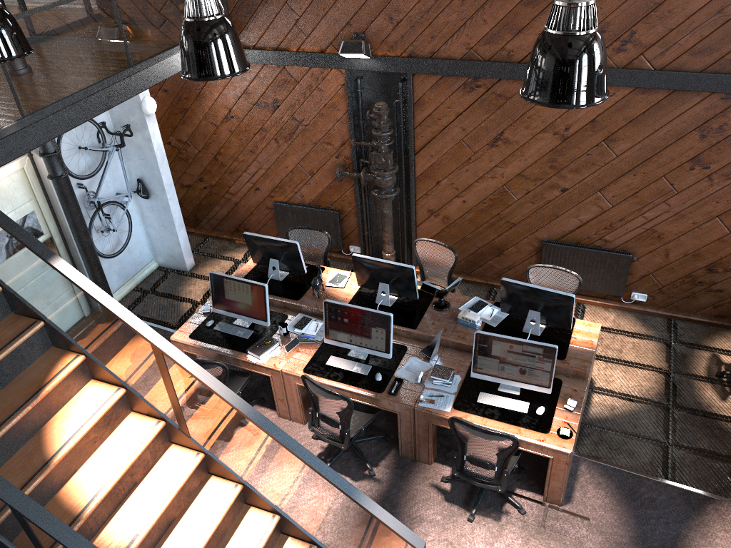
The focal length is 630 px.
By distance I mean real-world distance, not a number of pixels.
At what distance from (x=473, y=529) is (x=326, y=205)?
4.68 metres

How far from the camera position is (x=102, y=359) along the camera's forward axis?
417cm

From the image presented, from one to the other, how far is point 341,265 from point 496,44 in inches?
144

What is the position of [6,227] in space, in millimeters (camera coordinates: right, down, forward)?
(-2100, -269, 3699)

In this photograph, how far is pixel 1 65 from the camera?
499 cm

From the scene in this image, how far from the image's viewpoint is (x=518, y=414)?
549 cm

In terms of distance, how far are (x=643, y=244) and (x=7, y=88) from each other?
6.49 meters

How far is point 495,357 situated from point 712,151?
3.14 metres

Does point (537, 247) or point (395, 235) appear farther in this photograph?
point (395, 235)

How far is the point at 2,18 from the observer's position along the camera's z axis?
4486mm

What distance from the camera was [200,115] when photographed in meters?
8.56

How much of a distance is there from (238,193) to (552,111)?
14.8ft

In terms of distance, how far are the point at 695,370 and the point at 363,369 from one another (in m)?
3.65

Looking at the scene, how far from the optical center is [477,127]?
7159 mm

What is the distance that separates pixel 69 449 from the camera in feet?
12.6

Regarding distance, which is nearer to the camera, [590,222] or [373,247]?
[590,222]

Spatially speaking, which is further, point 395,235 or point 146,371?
point 395,235

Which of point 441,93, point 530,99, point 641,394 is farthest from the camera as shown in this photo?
point 441,93

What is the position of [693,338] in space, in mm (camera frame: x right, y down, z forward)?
(3737, 736, 7212)

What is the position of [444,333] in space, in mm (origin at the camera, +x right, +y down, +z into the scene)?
(802, 606, 6434)

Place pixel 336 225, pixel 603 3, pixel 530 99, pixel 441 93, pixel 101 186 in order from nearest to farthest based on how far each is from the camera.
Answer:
pixel 530 99 < pixel 603 3 < pixel 441 93 < pixel 101 186 < pixel 336 225

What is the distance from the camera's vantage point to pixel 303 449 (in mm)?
3905

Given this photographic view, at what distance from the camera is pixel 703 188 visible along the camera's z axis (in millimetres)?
6590
